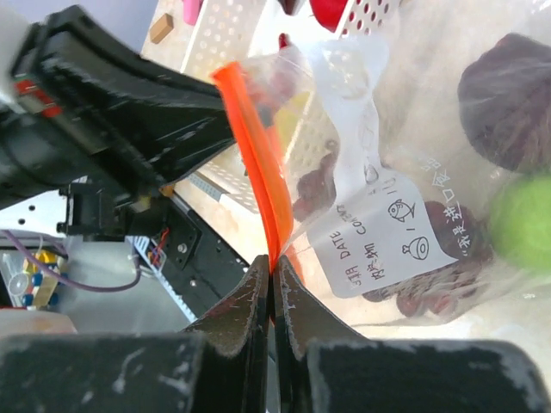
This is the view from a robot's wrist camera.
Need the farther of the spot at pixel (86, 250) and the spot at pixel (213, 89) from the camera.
spot at pixel (86, 250)
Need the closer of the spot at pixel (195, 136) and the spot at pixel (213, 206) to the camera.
spot at pixel (195, 136)
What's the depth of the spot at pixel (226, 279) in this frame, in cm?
49.5
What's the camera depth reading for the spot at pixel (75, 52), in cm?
17.7
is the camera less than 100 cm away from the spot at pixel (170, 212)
Yes.
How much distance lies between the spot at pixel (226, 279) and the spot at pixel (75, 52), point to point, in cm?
36.2
